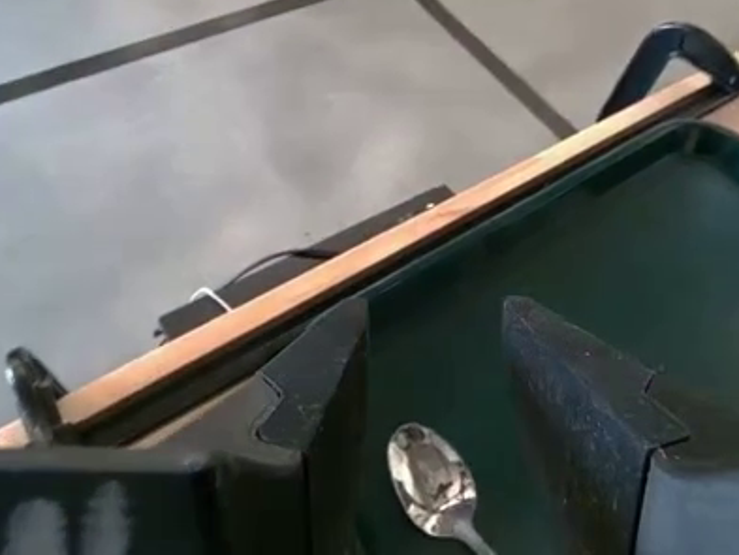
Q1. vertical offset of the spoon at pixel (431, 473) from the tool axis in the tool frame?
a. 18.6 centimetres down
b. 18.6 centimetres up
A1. a

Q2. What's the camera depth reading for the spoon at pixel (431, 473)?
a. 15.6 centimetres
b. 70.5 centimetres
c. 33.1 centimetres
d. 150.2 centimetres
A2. c

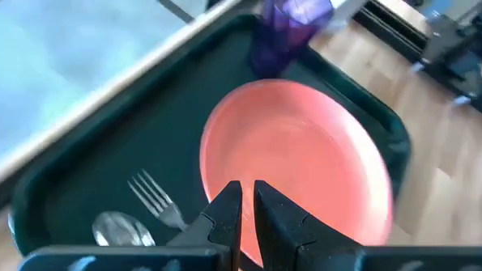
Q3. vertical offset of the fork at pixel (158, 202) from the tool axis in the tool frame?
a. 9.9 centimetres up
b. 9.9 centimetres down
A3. b

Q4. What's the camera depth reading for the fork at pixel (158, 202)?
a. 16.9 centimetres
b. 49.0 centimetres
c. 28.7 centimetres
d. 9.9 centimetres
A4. c

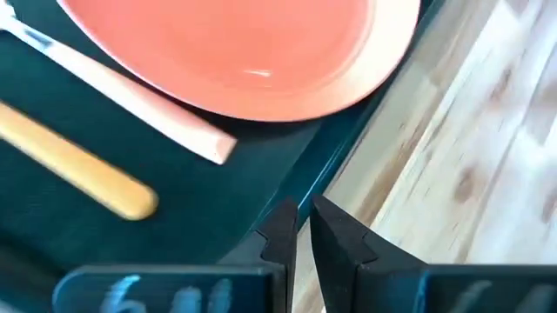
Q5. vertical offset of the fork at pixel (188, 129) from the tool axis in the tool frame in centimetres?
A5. 1.3 centimetres up

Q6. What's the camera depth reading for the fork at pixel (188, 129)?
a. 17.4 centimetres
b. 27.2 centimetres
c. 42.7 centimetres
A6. a

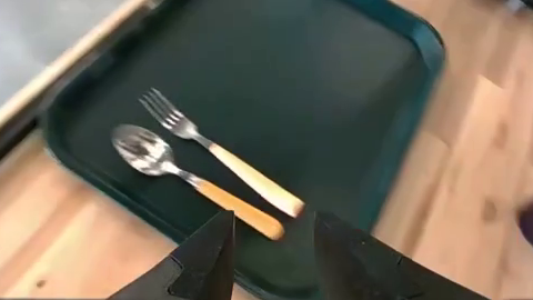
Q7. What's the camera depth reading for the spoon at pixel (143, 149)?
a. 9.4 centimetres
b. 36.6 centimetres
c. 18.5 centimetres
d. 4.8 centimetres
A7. b

